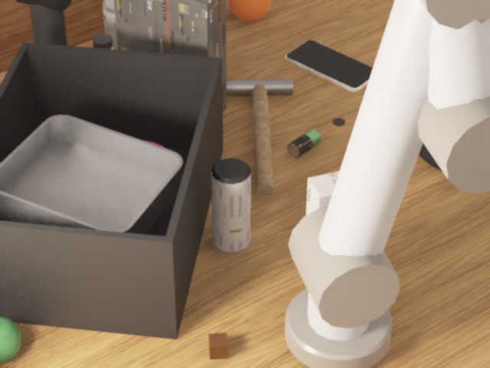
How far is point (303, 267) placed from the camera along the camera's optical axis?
4.625 ft

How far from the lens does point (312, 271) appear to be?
54.51 inches

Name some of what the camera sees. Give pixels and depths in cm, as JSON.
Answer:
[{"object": "tray", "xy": [87, 179], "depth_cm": 158.9}, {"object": "battery", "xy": [304, 143], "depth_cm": 177.8}]

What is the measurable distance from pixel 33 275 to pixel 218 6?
524mm

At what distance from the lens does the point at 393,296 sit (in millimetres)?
1400

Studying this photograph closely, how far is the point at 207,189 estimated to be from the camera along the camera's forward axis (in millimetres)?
1666

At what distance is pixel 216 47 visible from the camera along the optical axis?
5.829ft

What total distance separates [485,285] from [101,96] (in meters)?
0.63

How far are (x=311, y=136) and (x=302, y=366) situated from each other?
0.45 metres

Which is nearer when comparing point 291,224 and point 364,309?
point 364,309

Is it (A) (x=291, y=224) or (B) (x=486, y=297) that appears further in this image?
(A) (x=291, y=224)

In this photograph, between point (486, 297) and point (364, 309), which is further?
point (486, 297)

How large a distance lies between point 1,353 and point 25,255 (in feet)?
0.41

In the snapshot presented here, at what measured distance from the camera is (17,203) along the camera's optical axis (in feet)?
4.87

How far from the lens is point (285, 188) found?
5.680ft

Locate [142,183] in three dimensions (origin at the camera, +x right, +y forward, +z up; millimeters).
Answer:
(-141, 1592, 1)

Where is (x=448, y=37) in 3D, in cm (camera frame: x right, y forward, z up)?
(20.6, 117.9, 14.8)

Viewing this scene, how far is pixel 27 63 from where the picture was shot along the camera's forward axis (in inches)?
67.87
